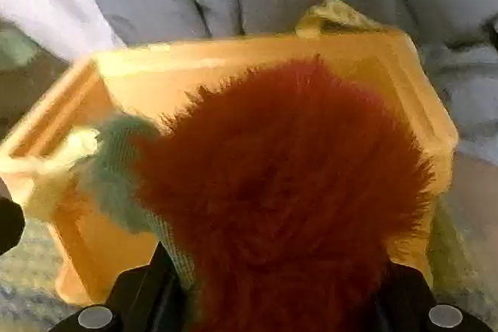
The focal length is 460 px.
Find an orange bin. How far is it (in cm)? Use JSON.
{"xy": [149, 82], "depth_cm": 41.3}
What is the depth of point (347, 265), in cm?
8.5
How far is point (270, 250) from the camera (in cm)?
8.4
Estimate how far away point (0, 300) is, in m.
0.324
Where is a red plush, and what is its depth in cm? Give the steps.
Location: (283, 180)
Opposite edges: (188, 254), (428, 165)
Apparent span = sqrt((428 - 188)**2 + (254 - 165)**2) = 256 px
True span ~ 5.2 cm
Distance = focal length * true span / apparent span = 460 * 5.2 / 256 = 9.3 cm
